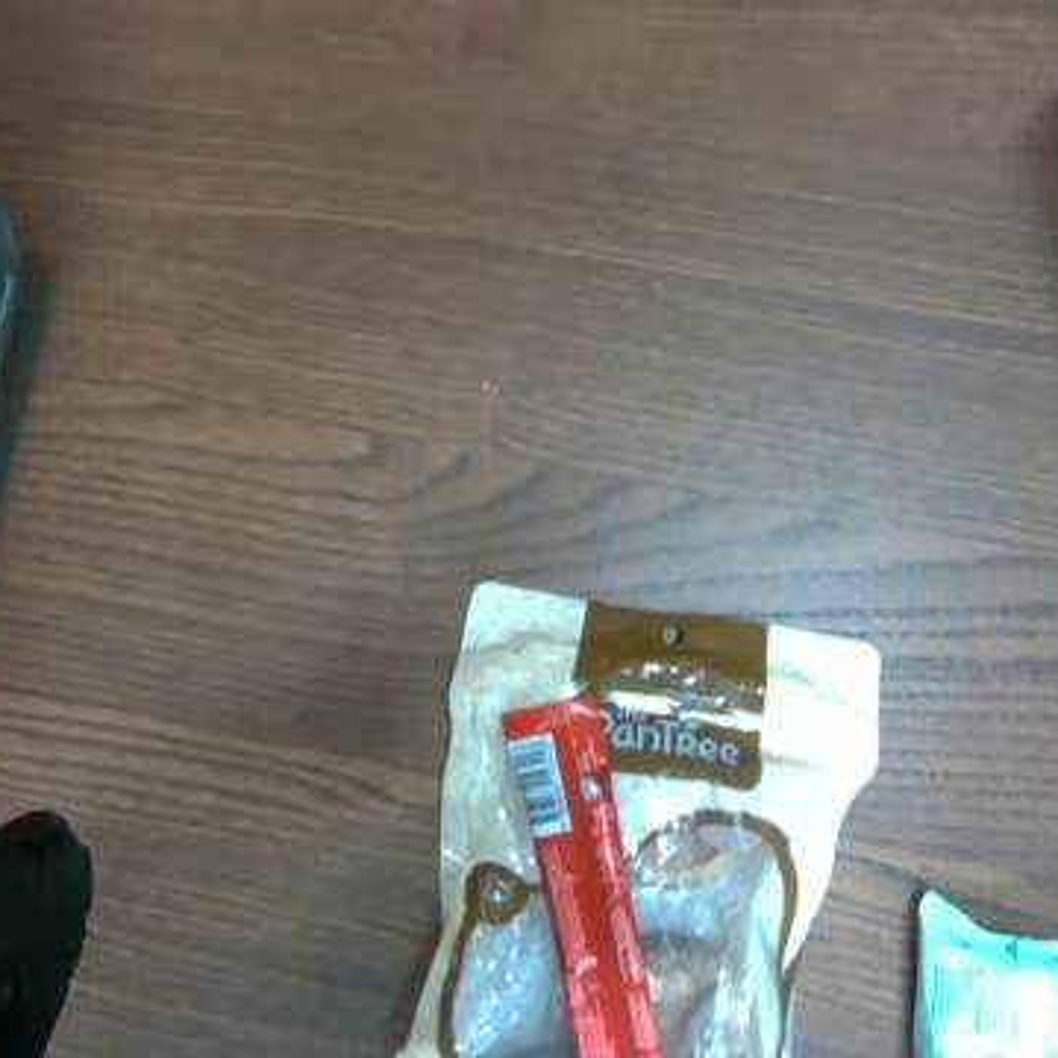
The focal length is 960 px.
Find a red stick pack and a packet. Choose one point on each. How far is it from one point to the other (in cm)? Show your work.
Red stick pack: at (556, 733), depth ≈ 32.6 cm
Packet: at (739, 700), depth ≈ 34.2 cm
Gap in the image plane ≈ 6.5 cm
Depth gap = 34.2 − 32.6 = 1.6 cm
Total distance = √(gap in the image plane² + depth gap²) = √(6.5² + 1.6²) = 6.7 cm
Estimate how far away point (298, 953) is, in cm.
34.2
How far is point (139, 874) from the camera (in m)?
0.346
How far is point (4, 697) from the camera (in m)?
0.355
